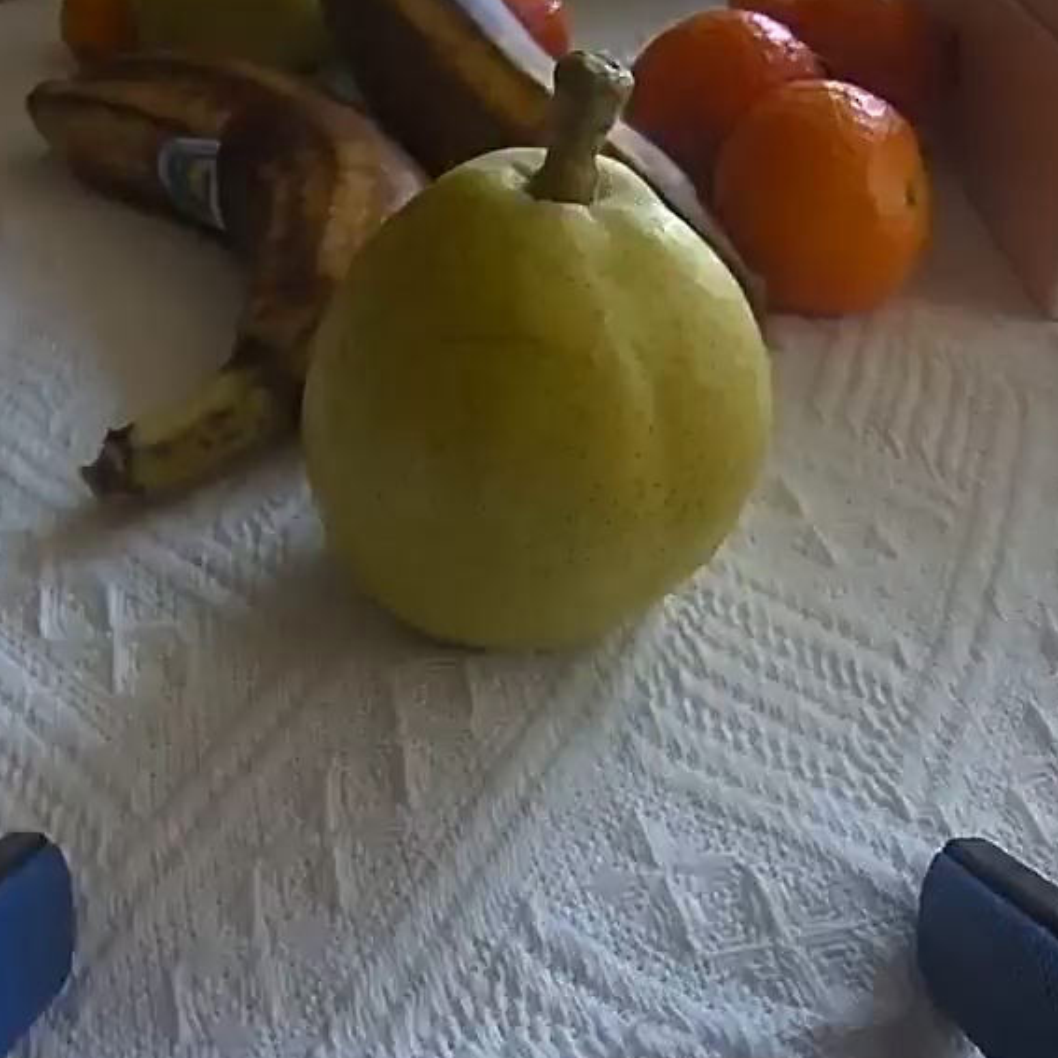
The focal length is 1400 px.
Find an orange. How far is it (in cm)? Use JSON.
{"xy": [821, 191], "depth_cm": 23.7}
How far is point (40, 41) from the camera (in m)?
0.382
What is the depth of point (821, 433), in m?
0.227
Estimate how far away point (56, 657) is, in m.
0.185
